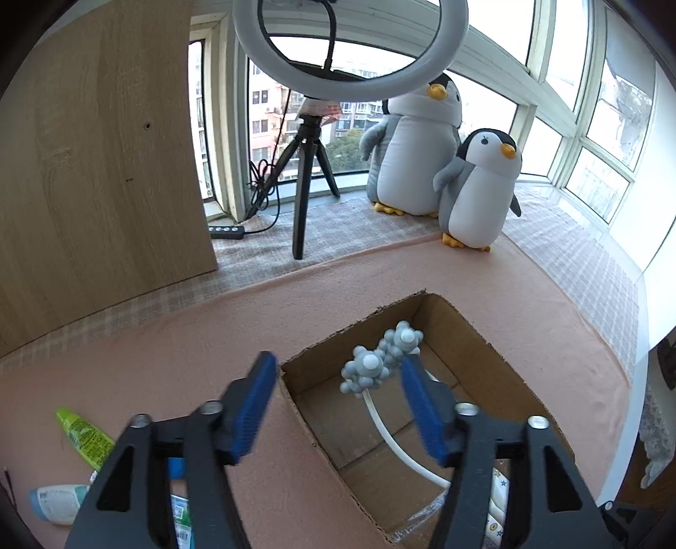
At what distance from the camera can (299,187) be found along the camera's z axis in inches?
12.69

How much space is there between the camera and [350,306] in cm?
30.2

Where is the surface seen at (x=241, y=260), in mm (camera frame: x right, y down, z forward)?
(-134, -38, 340)

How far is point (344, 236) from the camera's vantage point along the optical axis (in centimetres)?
39.8

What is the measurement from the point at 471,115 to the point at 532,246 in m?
0.397

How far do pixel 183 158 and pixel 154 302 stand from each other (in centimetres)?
18.2

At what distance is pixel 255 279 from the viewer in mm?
319

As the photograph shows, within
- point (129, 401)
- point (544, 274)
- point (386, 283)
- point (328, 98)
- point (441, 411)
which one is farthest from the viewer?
point (544, 274)

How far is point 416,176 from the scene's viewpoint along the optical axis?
39.7cm

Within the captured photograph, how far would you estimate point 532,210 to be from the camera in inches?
24.82

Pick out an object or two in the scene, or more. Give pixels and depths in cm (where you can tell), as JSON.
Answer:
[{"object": "pink tabletop", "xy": [190, 351], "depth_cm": 23.8}, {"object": "green tube", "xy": [85, 435]}]

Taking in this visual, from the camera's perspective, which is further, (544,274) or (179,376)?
(544,274)

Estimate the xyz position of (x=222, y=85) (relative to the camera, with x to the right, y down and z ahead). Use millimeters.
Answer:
(-152, -265, 238)

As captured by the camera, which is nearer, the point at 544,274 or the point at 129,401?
the point at 129,401

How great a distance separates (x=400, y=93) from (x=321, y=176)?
273 millimetres

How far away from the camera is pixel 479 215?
352mm

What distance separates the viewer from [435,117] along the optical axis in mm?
339

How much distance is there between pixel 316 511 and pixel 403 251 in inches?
13.78
